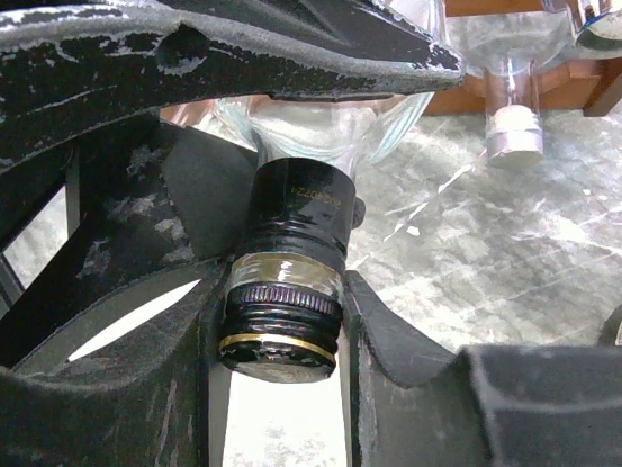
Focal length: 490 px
Point (264, 425) is how far from the camera? Tell me briefly.
About 333 millimetres.
i need the depth for point (603, 172)
Tell me briefly.
About 337 millimetres.
Estimate the real-world distance between point (603, 172) and point (597, 223). Tell me briefly.
Estimated: 37 millimetres.
Say the depth of point (597, 223). Tell me briefly.
About 330 millimetres from the camera.
Report the point-to-point distance between point (102, 216) and point (532, 83). Tell me briefly.
Somewhere around 279 millimetres.
Out of point (102, 216) and point (124, 380), which one is the farther away? Tell me briefly.
Point (102, 216) is the more distant one.
Give me the range from the camera to point (571, 209). Tell me briefly.
Around 335 millimetres.
